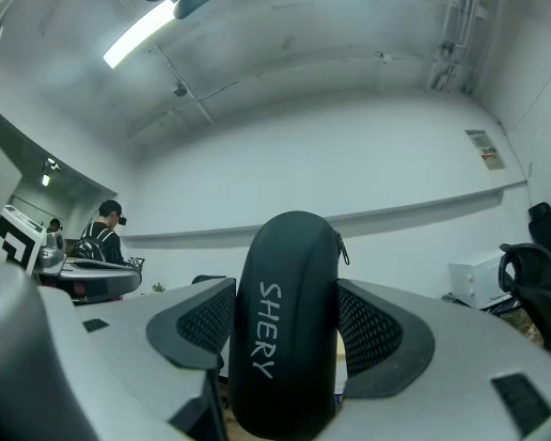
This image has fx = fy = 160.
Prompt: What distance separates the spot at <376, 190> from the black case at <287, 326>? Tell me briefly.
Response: Around 1.39 m, point to point.

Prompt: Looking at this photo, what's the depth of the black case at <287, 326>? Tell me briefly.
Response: About 0.09 m.

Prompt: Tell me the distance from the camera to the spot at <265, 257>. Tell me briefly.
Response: Looks like 0.11 m.

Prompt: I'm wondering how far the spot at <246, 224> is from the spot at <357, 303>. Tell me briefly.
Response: ~1.37 m

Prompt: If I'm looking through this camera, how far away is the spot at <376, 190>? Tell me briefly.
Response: 1.16 m or so.

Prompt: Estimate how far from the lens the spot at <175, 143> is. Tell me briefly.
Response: Somewhere near 2.24 m.

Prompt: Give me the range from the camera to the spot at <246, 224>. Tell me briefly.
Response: 1.42 m from the camera.

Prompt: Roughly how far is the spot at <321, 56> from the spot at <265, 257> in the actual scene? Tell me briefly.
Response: Roughly 2.31 m in a straight line.

